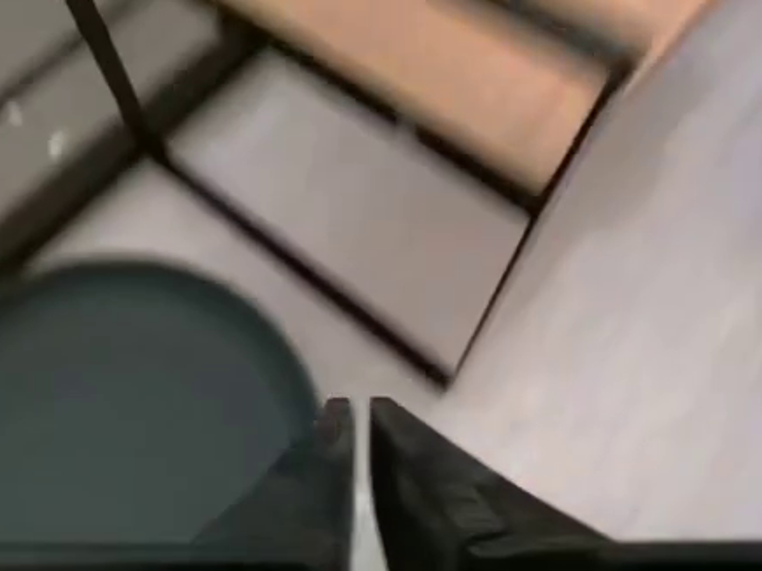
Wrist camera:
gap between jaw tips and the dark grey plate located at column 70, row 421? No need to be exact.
About 0.19 meters from the dark grey plate located at column 70, row 421.
